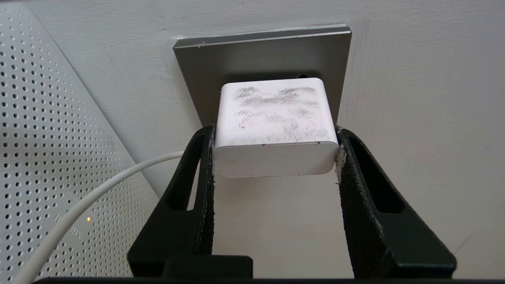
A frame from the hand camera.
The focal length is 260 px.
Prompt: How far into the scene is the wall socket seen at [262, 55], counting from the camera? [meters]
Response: Roughly 0.128 m.

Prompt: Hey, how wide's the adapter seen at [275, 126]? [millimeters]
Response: 55 mm or so.

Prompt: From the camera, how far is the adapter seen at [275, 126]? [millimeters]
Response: Depth: 120 mm.

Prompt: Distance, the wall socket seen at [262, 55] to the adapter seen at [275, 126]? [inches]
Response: Straight line: 1.5 in.

